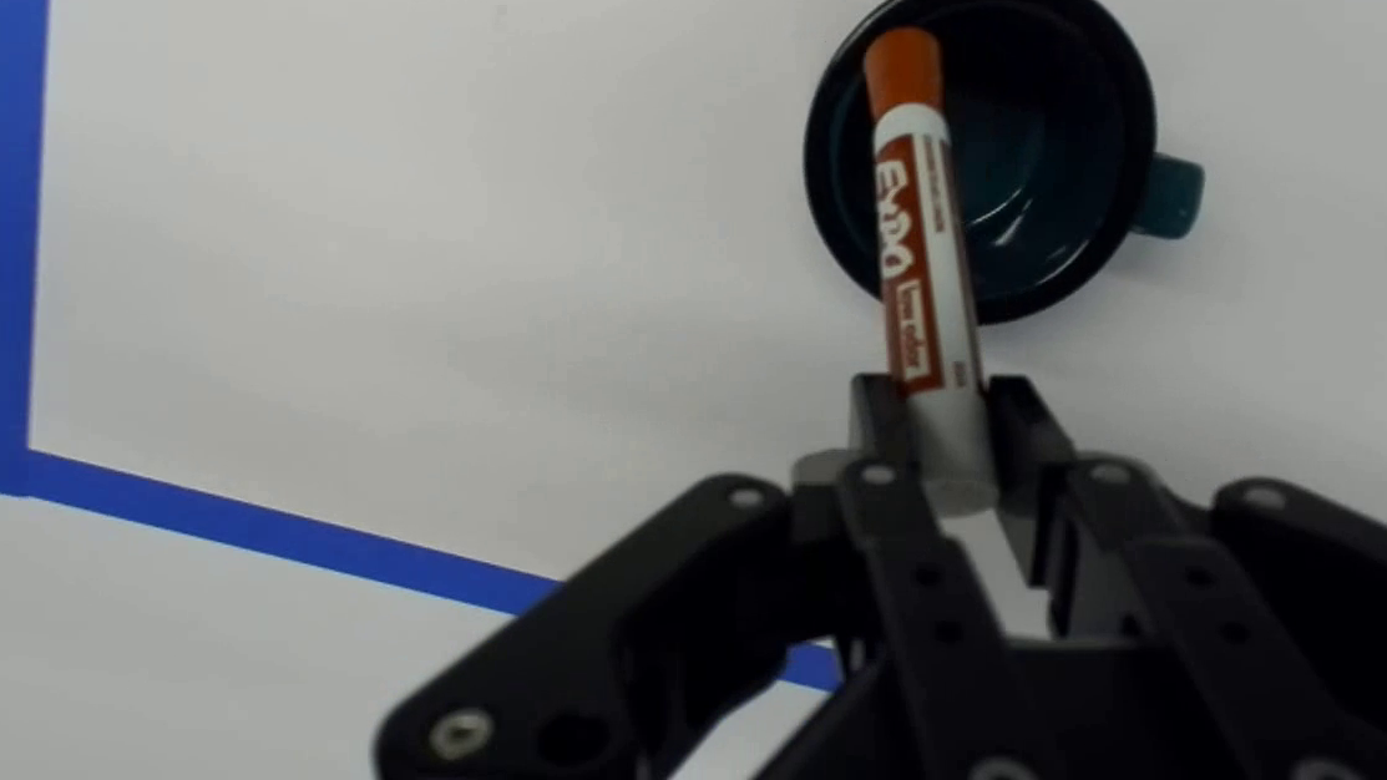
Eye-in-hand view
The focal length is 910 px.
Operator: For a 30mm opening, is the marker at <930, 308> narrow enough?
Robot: yes
